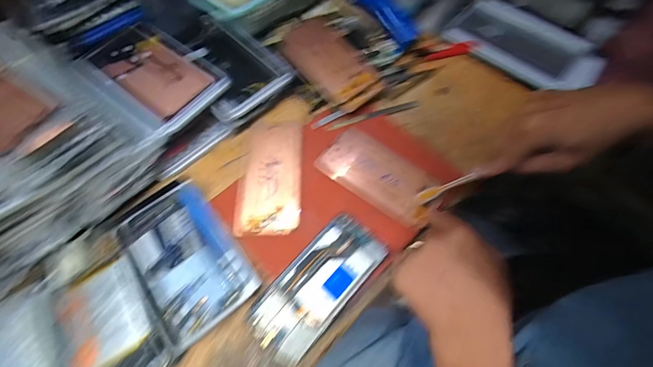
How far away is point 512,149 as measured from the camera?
1.067 feet

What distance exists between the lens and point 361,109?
0.423 meters

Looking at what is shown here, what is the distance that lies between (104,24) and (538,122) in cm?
50.9

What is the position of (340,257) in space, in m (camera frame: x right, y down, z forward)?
(0.015, 0.081, 0.348)

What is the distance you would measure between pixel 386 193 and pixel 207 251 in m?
0.218

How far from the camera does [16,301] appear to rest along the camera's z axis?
319mm

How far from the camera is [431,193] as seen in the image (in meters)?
0.366

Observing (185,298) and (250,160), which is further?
(250,160)

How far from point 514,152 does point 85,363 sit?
466mm

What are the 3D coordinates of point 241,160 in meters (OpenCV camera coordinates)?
(-0.110, -0.030, 0.405)

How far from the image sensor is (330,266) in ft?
1.131

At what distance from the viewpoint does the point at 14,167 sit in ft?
0.851

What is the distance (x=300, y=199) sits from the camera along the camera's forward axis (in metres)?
0.383

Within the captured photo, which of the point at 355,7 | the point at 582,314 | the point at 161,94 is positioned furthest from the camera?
the point at 355,7

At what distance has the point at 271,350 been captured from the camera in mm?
308

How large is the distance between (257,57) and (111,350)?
0.372 m

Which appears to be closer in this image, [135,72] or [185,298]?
[185,298]

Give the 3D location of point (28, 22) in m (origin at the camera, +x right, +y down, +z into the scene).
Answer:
(-0.362, -0.196, 0.372)

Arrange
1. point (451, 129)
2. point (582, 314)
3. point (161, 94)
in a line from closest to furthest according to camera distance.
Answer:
point (582, 314), point (161, 94), point (451, 129)

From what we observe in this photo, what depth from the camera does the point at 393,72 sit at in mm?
442

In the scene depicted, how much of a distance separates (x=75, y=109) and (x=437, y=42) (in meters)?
0.457

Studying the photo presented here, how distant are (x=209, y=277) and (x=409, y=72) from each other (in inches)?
14.68

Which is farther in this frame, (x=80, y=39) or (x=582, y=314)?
(x=80, y=39)
